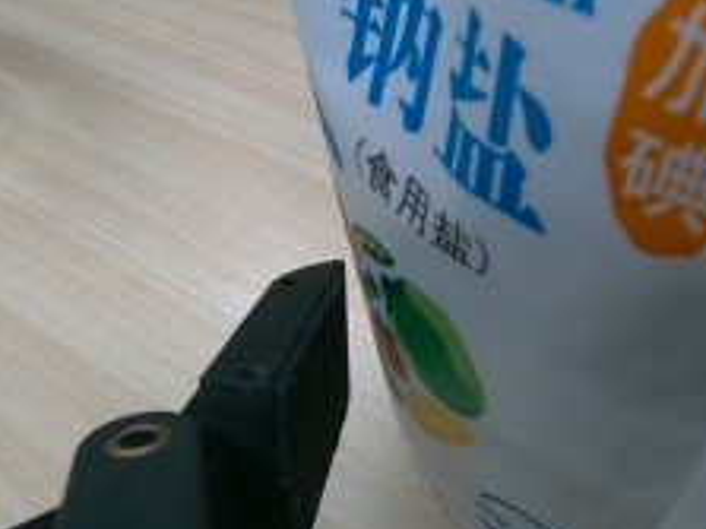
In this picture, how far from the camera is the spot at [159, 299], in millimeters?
190 millimeters
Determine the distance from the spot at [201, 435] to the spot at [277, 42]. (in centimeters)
22 centimeters
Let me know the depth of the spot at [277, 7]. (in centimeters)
29 centimeters
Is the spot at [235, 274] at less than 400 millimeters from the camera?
yes
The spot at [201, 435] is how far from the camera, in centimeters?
7 centimeters
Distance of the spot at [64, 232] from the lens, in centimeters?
21 centimeters
